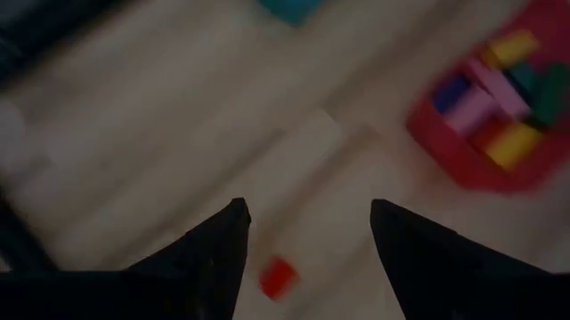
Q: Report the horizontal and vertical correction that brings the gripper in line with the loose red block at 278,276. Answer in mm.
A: left by 19, down by 139
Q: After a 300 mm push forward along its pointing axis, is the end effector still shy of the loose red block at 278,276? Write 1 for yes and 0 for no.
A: 0
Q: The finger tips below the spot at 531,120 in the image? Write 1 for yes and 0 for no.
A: 1
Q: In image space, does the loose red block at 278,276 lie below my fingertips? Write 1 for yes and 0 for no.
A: 1
